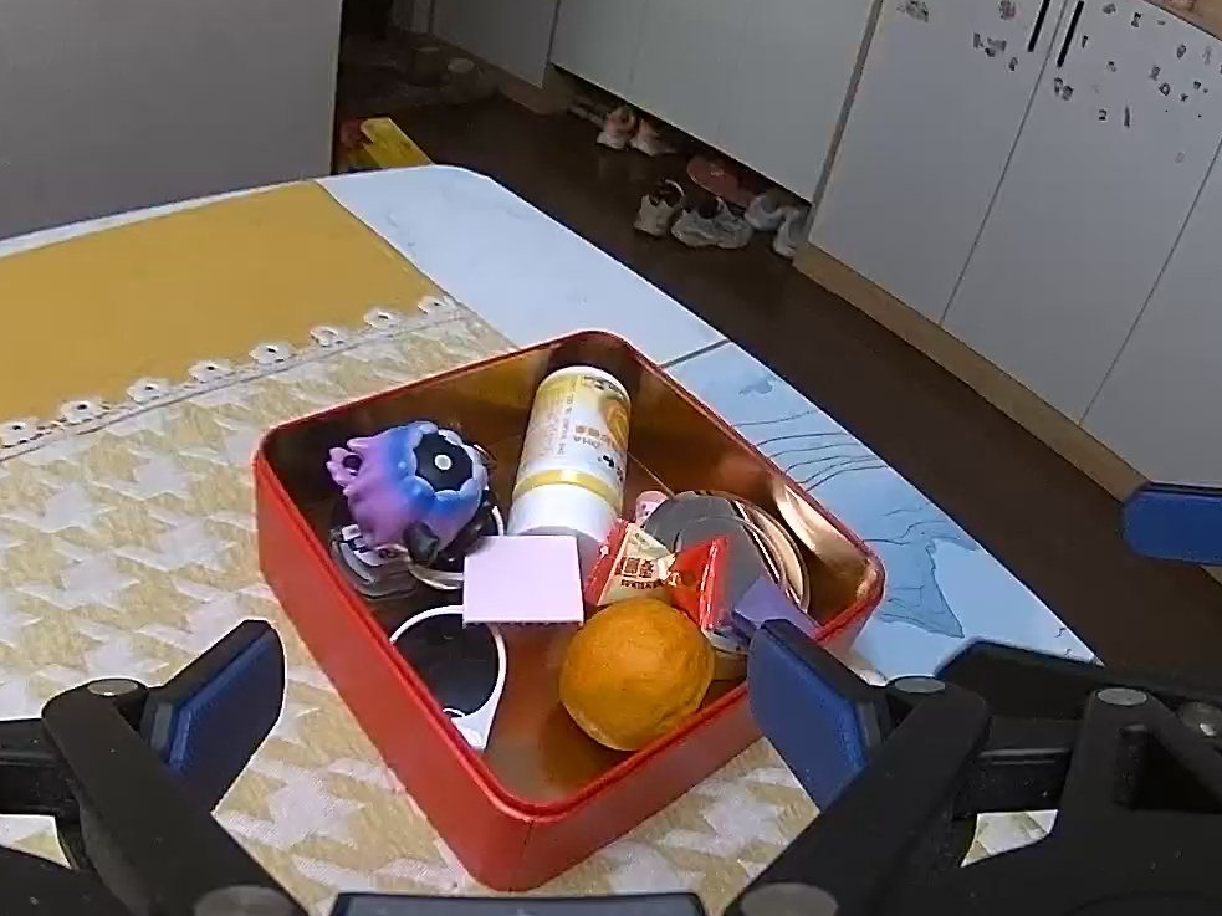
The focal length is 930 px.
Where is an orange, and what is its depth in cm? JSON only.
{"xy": [640, 659], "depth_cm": 29.1}
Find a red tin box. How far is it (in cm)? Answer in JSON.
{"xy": [481, 804], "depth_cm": 24.8}
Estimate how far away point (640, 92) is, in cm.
242.5
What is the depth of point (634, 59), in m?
2.392
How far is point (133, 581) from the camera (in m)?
0.347
